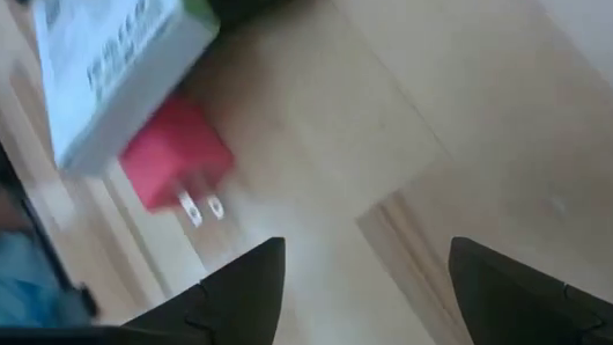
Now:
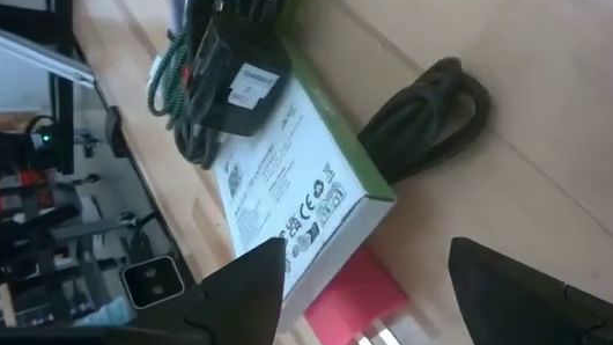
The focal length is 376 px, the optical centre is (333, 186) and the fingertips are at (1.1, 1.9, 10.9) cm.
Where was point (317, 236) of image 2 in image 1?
[131, 58]
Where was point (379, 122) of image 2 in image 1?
out of view
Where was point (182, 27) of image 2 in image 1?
out of view
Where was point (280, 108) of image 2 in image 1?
out of view
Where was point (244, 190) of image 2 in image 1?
[62, 20]
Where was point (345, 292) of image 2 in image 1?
[164, 134]
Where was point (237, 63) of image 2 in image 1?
out of view
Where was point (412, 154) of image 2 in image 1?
out of view
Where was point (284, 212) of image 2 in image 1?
[102, 37]
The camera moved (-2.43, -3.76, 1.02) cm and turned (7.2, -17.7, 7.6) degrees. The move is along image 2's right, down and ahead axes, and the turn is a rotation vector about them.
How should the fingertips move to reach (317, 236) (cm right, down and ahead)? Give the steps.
Match in image 1: (131, 58)
Lens distortion: small
Without the rotation = (131, 58) rotated by (-7.2, 17.7, -7.6) degrees = (257, 136)
Shift in y = 136 - 236 = -100 px
Pixels from centre = 136 - 186 = -50 px
Depth = (focal length · move down - pixels from centre · move ahead) / shift = (376 · (-3.76) - (-50) · 1.02) / (-100) = (-1413.76 - (-51)) / (-100) = -1362.76 / (-100) = 13.6 cm
Right of the camera = (x - centre x) · depth / focal length = (317 - 333) · 13.6 / 376 = -0.6 cm
Down from the camera = (y - centre y) · depth / focal length = (236 - 186) · 13.6 / 376 = 1.8 cm
From the fingertips = (right, down, depth) - fingertips = (-0.6, 1.8, 13.6) - (1.1, 1.9, 10.9) = (-1.7, -0.1, 2.7) cm
If I closed now, would that point be between the fingertips? no
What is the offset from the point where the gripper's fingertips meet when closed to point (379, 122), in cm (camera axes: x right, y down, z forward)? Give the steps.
Match in image 1: out of view, so can't triangulate
Depth ≈ 13.6 cm
Right of the camera = (x - centre x) · depth / focal length = (379 - 333) · 13.6 / 376 = 1.7 cm
Down from the camera = (y - centre y) · depth / focal length = (122 - 186) · 13.6 / 376 = -2.3 cm
From the fingertips = (right, down, depth) - fingertips = (1.7, -2.3, 13.6) - (1.1, 1.9, 10.9) = (0.6, -4.2, 2.7) cm
If I closed now, would that point be between the fingertips? no
